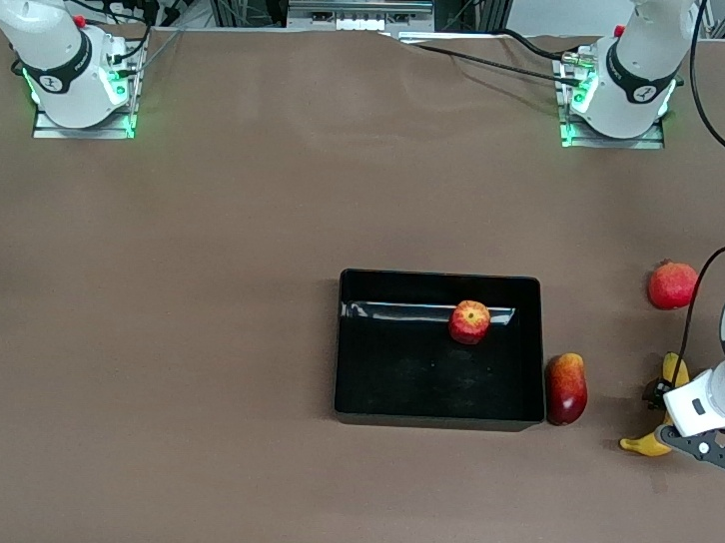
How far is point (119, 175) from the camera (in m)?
1.231
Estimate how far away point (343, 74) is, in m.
1.294
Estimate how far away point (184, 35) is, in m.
1.334
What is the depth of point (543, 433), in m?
1.069
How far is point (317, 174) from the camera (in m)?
1.223
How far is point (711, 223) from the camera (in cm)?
119.6
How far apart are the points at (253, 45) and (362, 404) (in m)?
0.781
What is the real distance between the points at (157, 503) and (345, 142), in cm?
73.7
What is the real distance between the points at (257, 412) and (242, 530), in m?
0.191
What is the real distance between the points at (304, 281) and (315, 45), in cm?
51.9
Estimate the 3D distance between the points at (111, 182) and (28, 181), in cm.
15.5
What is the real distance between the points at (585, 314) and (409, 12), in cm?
154.3
